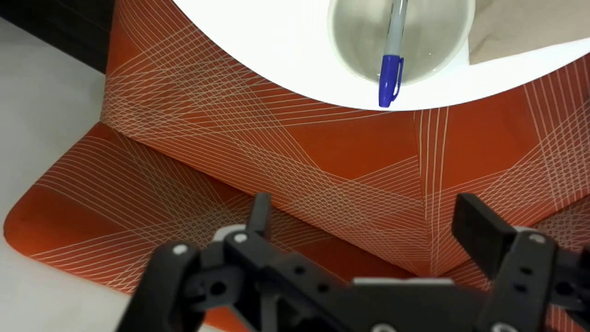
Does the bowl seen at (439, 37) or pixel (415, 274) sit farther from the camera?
Pixel (415, 274).
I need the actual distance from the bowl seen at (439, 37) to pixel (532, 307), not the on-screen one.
31.1 centimeters.
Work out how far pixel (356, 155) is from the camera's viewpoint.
84.0 centimeters.
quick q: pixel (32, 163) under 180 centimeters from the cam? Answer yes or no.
Yes.
